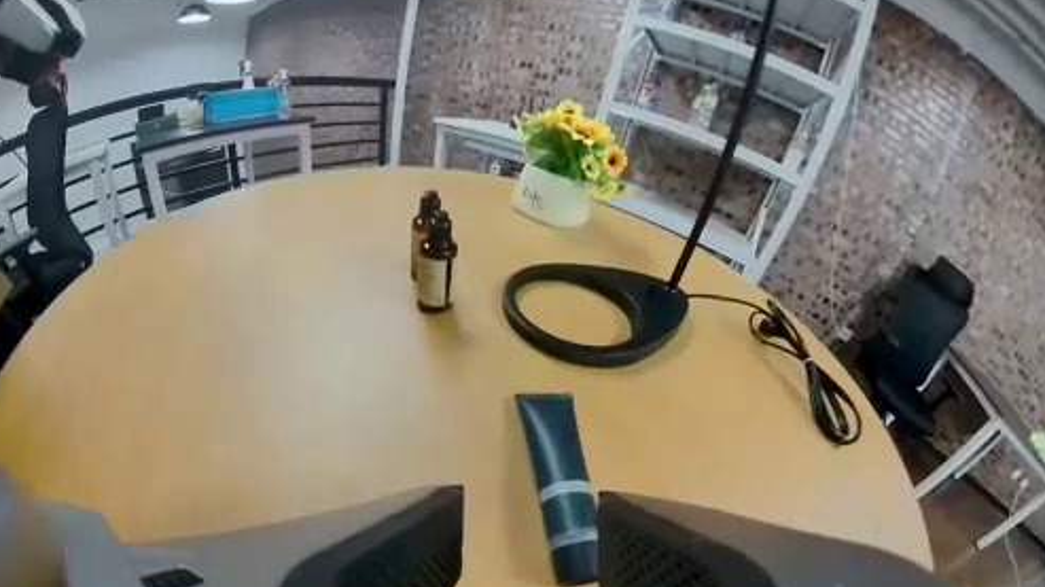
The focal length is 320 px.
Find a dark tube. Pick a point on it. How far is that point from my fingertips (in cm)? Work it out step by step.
Where the fingertips would meet: at (515, 482), depth ≈ 10.7 cm
Dark tube: at (554, 486), depth ≈ 14.8 cm
Ahead = object depth - fingertip depth = 14.8 - 10.7 = 4.1 cm
Right of the fingertips ≈ 1.6 cm
Down from the fingertips ≈ 2.3 cm
Total distance = √(ahead² + right² + down²) = √(4.1² + 1.6² + 2.3²) = 5.0 cm
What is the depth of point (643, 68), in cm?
155.4
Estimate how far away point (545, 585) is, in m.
0.125
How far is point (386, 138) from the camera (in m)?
2.803
